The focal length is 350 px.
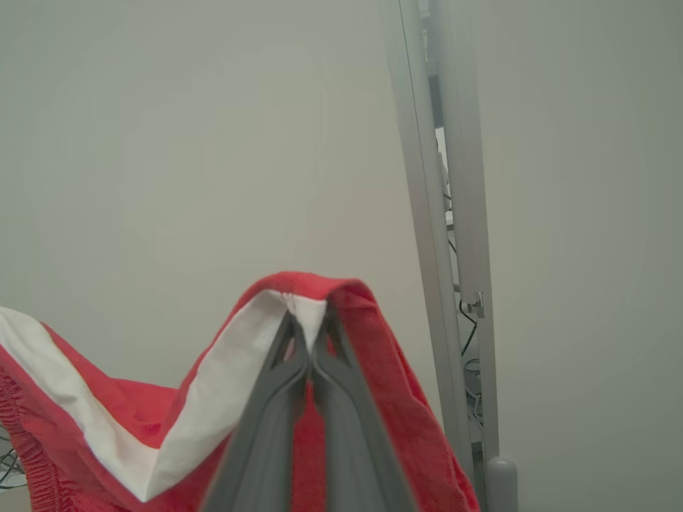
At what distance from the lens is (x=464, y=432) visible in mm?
322

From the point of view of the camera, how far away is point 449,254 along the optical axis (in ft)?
0.918

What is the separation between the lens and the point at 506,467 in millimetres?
322

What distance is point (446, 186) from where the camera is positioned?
0.870 ft

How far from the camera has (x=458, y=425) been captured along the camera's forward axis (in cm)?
32.1

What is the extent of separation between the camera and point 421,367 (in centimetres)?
30.5
